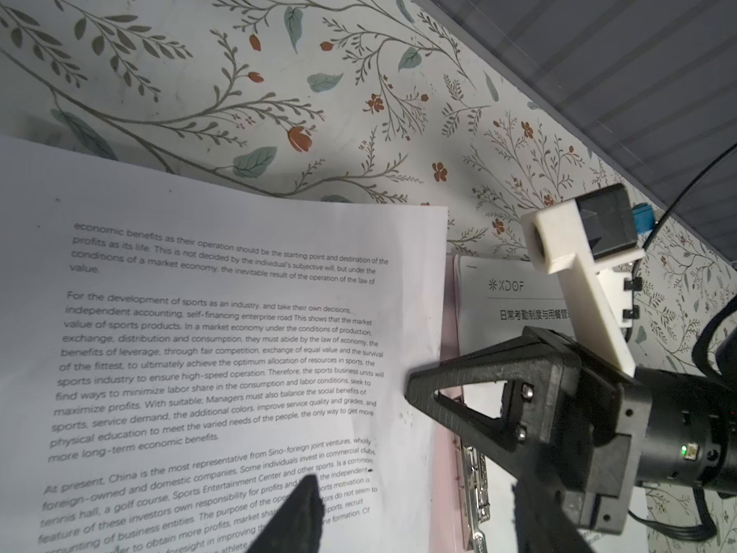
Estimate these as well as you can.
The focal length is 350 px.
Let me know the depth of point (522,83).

0.402 meters

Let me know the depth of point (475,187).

0.313 meters

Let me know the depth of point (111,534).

0.165 meters

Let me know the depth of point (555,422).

0.163 meters

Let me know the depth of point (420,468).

0.225 meters

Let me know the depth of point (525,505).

0.078 meters

